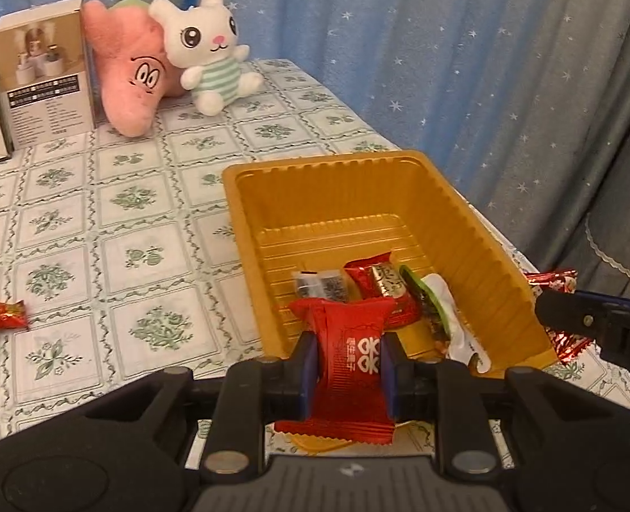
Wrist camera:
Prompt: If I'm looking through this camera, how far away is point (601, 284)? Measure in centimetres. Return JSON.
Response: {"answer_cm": 108.7}

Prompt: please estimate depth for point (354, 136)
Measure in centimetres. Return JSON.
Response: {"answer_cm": 57.2}

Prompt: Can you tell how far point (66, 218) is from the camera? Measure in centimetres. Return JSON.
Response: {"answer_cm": 41.0}

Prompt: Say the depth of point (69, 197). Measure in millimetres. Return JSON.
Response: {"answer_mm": 435}

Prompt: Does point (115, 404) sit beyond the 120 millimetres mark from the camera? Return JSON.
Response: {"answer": false}

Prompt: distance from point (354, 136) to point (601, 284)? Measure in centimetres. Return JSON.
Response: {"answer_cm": 100.7}

